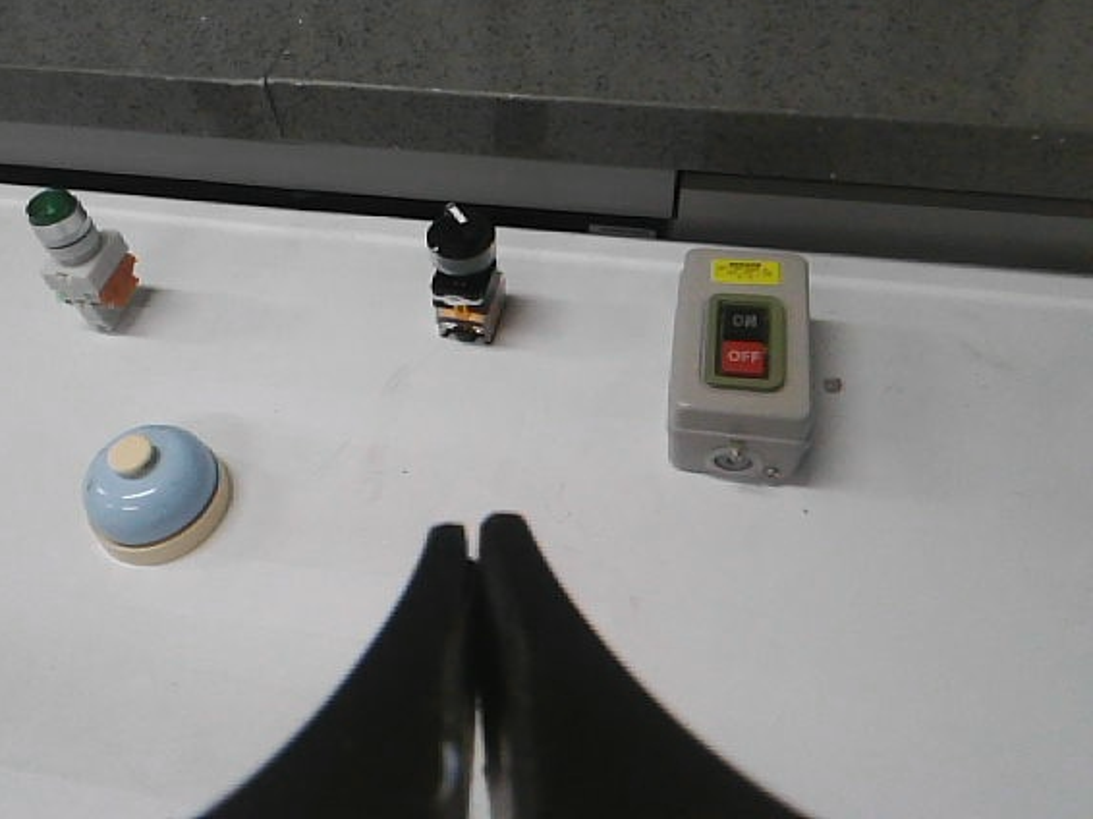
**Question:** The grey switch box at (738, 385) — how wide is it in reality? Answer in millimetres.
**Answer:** 57 mm

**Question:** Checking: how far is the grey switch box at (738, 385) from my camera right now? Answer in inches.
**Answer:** 15.9 in

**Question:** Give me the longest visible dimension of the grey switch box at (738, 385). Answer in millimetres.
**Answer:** 108 mm

